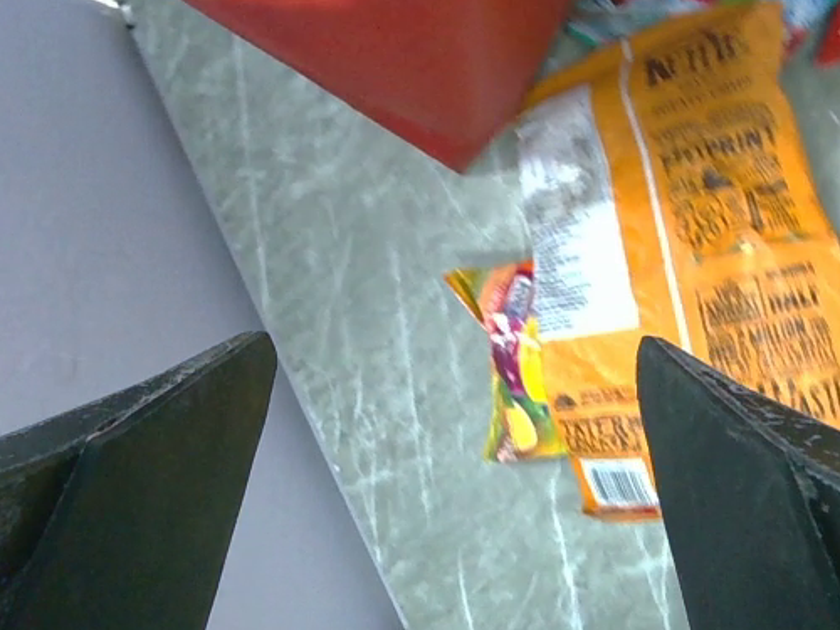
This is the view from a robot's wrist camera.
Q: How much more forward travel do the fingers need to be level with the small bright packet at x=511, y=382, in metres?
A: Something like 0.120 m.
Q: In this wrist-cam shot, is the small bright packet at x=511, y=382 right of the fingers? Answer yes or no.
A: yes
